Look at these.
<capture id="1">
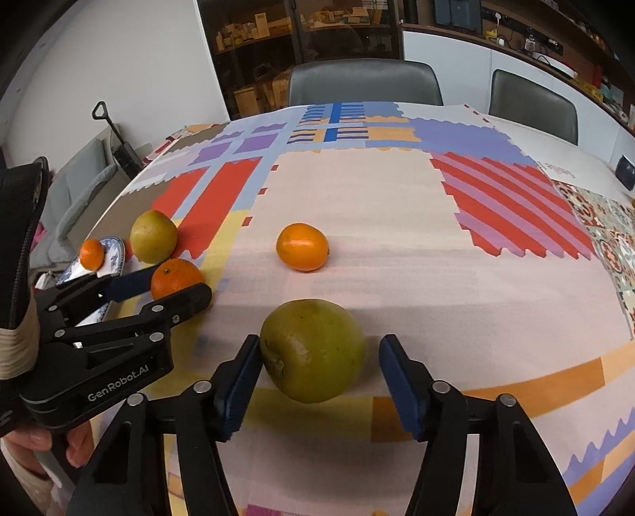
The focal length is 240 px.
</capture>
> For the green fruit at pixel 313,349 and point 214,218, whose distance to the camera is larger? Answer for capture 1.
point 214,218
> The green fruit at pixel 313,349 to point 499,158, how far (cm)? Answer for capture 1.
35.2 centimetres
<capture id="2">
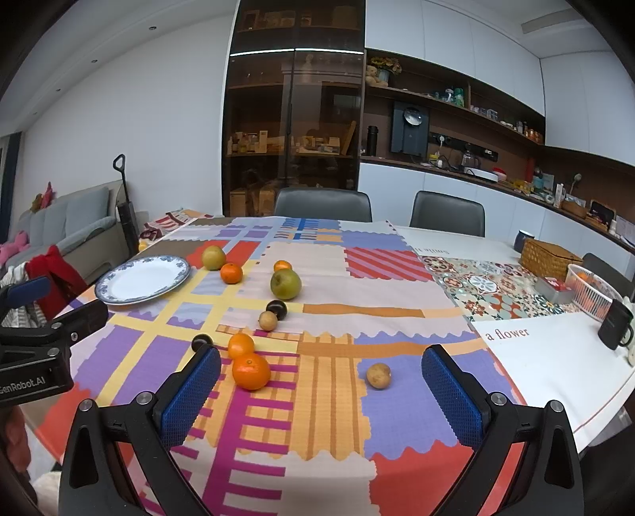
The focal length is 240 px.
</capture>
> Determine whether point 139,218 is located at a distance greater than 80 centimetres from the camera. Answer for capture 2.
yes
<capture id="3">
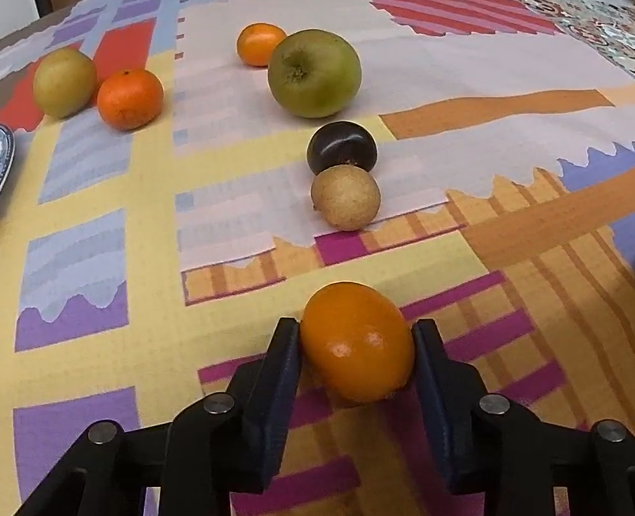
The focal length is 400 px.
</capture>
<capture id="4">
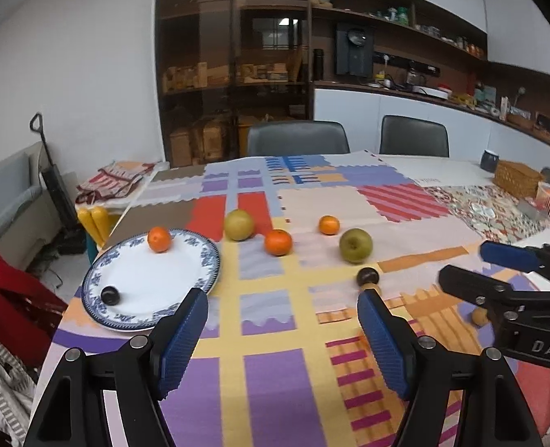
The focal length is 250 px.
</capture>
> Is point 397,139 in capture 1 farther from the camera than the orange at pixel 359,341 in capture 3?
yes
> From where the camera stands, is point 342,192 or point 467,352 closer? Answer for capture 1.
point 467,352
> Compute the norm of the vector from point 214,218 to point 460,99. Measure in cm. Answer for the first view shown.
108.1 centimetres
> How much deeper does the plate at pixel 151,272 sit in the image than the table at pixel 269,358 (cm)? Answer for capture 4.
10.4 centimetres
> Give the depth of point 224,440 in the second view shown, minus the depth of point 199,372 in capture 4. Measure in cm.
-4.0 centimetres
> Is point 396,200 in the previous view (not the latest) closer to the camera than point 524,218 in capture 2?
yes
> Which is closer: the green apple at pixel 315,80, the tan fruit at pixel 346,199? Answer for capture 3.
the tan fruit
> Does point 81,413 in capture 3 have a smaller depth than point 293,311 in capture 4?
yes
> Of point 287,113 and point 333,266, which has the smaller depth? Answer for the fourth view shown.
point 333,266
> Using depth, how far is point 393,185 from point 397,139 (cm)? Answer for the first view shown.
12.8 centimetres
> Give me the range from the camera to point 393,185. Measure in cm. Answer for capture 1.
21.9 centimetres
